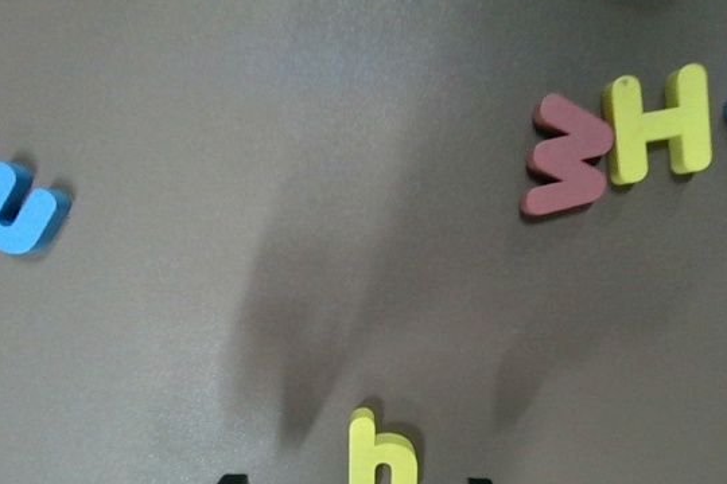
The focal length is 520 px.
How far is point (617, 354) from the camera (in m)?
0.179
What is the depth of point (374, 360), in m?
0.177
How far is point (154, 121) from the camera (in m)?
0.162
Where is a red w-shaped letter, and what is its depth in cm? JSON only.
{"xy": [556, 157], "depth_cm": 16.0}
